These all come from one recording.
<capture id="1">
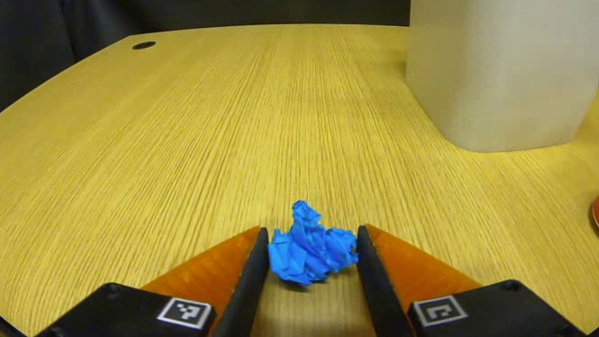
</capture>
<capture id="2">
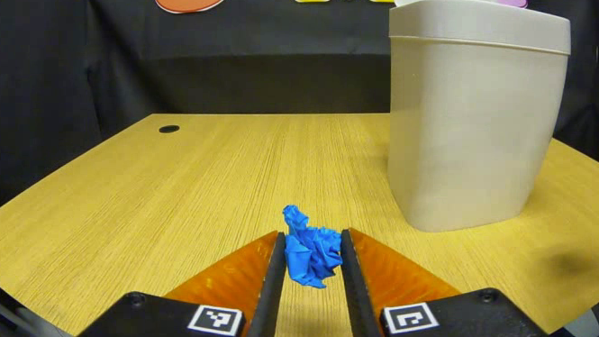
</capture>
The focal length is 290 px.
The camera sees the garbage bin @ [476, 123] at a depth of 9.1in.
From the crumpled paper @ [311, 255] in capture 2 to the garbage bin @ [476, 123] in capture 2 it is 8.1in.
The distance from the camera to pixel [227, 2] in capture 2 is 24.3in.
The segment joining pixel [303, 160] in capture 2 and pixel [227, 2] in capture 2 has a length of 20.7in.
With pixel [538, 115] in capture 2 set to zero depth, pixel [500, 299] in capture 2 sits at -6.0in.
